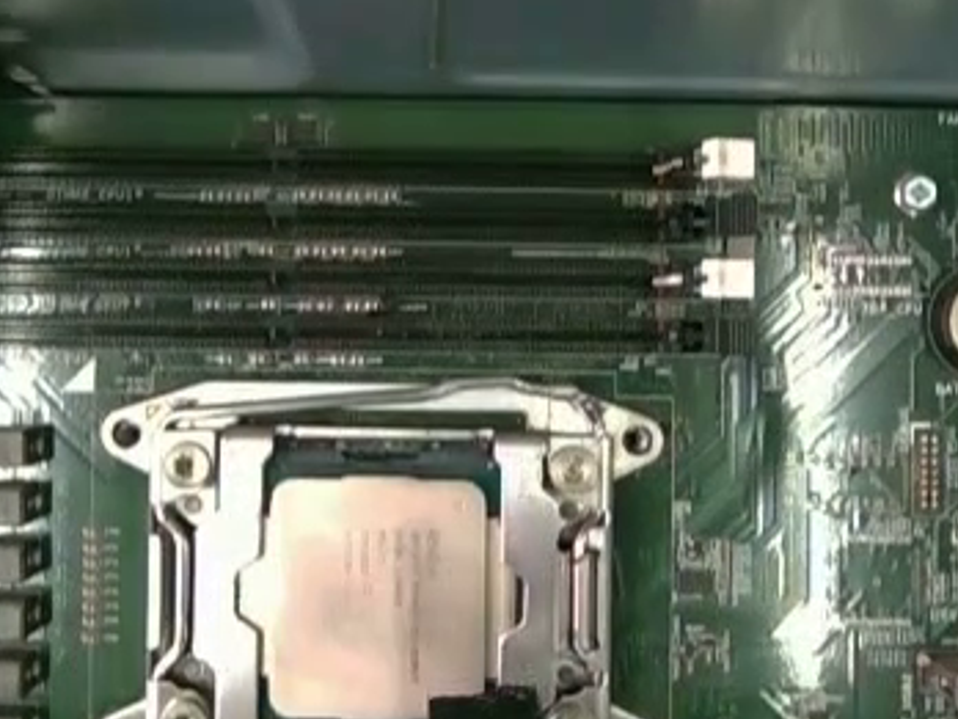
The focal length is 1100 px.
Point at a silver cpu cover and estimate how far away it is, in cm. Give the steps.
Location: (370, 549)
Endpoints: (150, 589), (609, 589)
Size in pixels = 609 - 150 = 459 px
Physical size ≈ 8.3 cm
Depth = focal length * physical size / size in pixels = 1100 * 8.3 / 459 = 19.9 cm
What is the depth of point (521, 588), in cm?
19.4
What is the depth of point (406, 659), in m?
0.193
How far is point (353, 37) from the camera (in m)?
0.173
